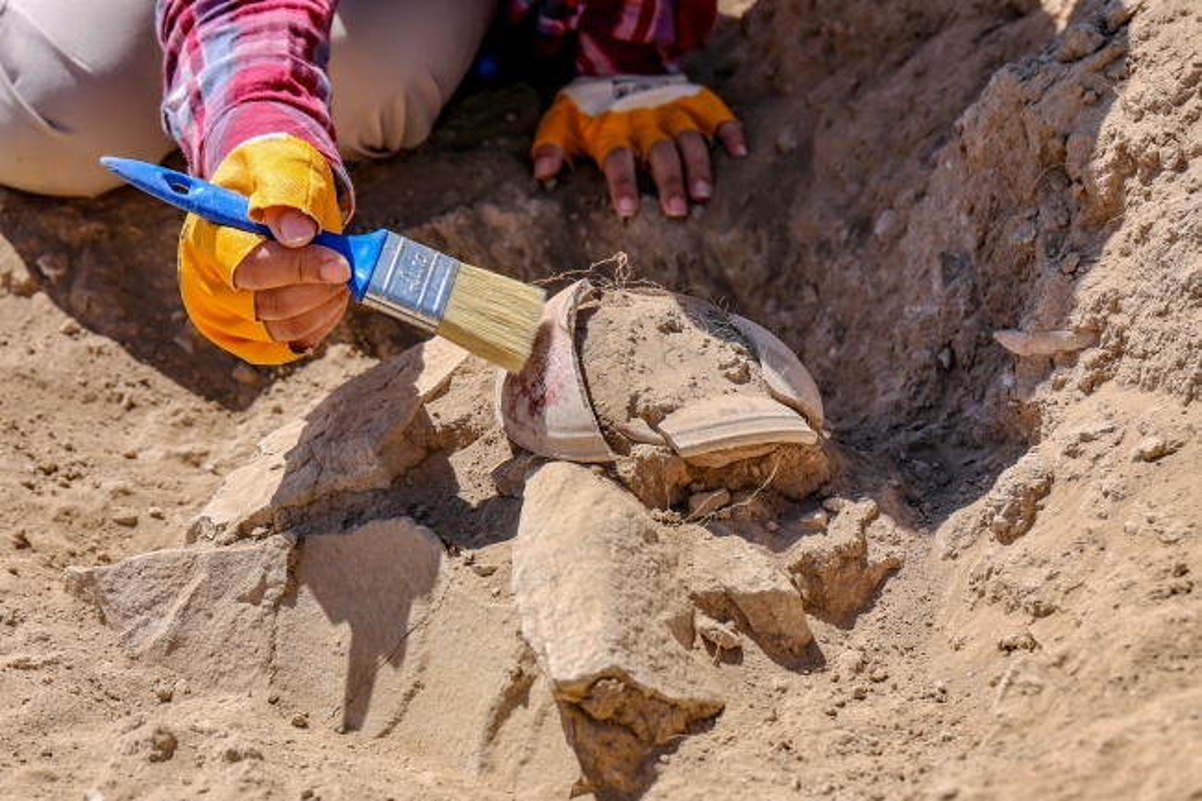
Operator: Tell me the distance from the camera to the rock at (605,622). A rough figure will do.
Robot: 71 cm.
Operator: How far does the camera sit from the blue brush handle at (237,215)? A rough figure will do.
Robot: 77 cm.
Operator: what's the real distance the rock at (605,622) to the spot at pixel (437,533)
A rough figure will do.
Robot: 12 cm.
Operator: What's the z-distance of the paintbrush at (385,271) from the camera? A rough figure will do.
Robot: 79 cm.
